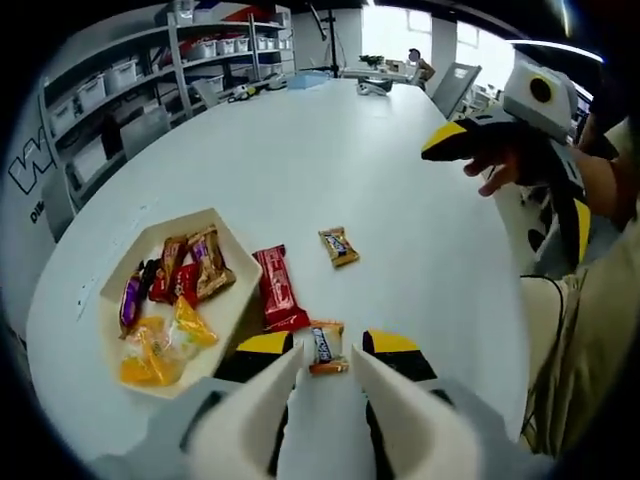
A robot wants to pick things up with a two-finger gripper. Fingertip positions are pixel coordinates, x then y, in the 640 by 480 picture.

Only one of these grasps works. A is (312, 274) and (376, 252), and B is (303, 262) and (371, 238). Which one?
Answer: B

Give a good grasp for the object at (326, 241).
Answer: [[311, 256], [362, 240]]

